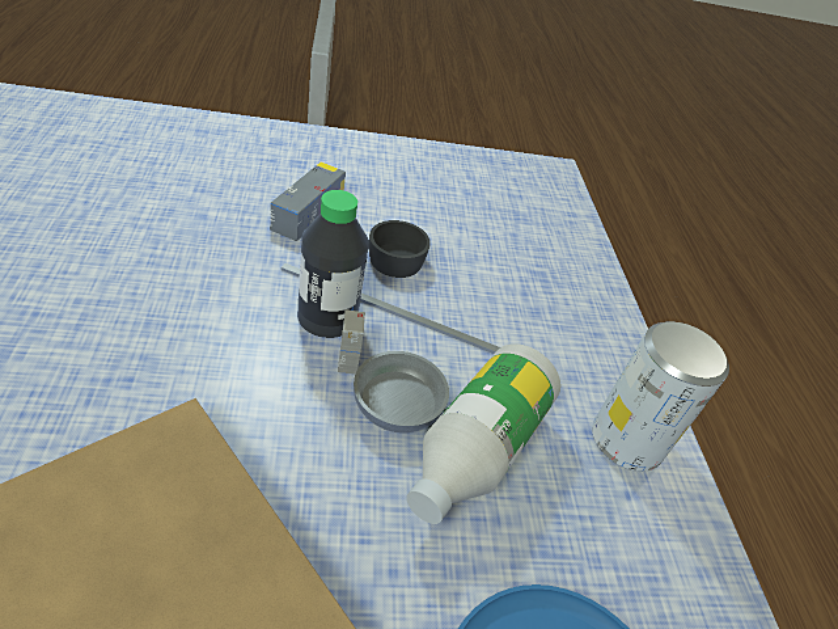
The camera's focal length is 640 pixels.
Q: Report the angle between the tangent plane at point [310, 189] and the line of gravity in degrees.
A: Roughly 89 deg
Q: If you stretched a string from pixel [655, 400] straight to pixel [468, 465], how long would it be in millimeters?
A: Roughly 155 millimetres
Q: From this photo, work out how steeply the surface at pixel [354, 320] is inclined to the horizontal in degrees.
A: Roughly 0 deg
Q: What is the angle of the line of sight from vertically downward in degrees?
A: Roughly 47 deg
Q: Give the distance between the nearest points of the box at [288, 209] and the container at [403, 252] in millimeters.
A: Roughly 71 millimetres
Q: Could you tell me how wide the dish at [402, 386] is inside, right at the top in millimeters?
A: Roughly 75 millimetres
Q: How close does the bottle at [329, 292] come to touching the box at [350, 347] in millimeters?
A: Roughly 18 millimetres
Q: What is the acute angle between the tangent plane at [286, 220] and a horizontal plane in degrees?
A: Roughly 90 deg
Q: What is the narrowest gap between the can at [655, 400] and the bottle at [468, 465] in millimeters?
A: Roughly 40 millimetres
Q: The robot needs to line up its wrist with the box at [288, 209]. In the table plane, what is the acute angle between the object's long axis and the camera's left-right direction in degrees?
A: Roughly 67 deg
